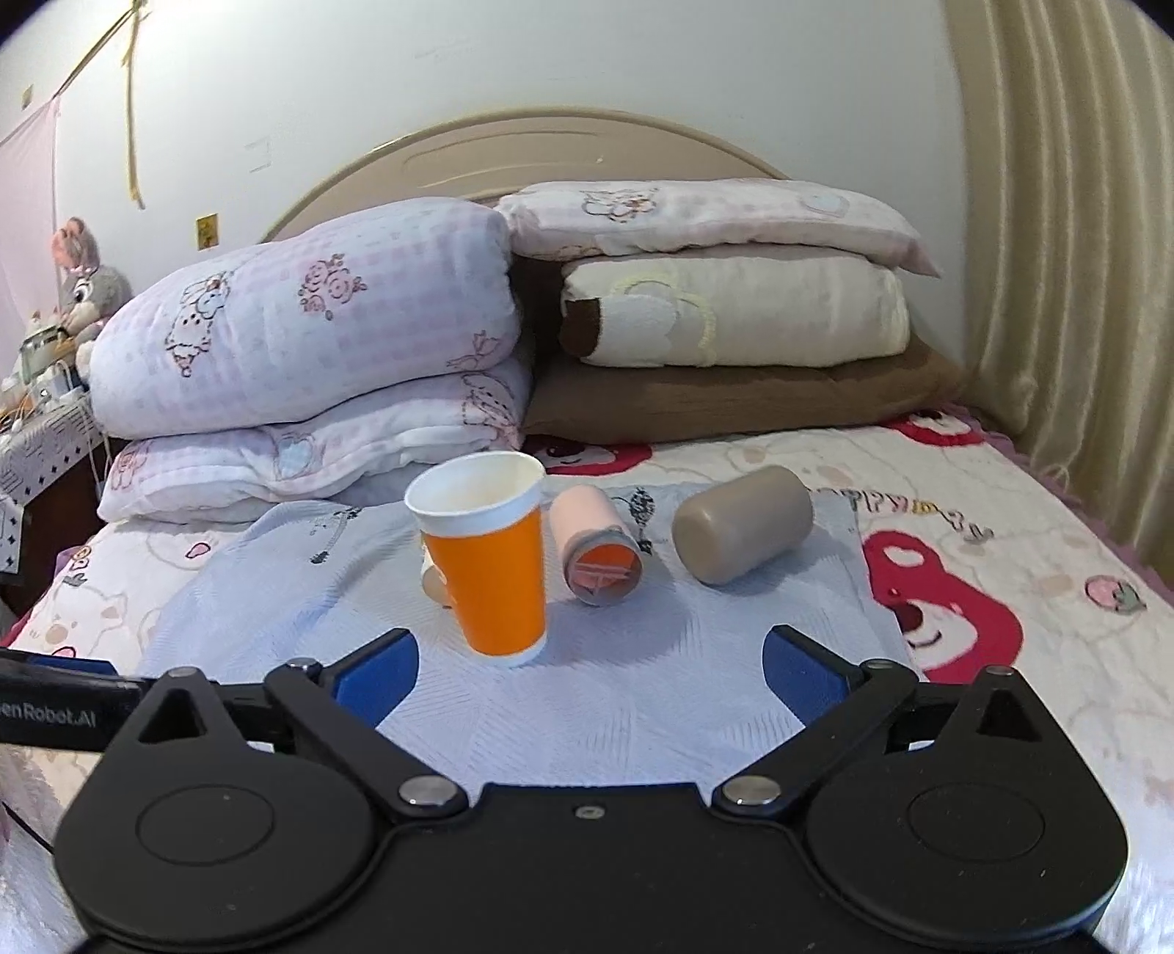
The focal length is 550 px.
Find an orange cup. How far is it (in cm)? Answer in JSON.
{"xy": [495, 591], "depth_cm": 34.3}
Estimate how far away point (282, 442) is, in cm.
62.5
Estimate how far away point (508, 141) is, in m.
0.897
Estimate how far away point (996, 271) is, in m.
0.866
